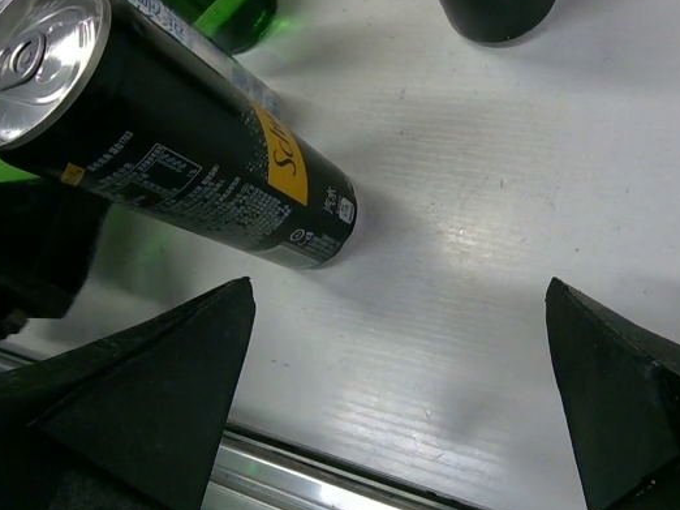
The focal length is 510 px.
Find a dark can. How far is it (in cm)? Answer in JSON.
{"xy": [106, 107], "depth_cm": 13.2}
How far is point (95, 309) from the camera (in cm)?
30.7
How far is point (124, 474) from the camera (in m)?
0.085
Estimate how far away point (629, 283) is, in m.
0.208
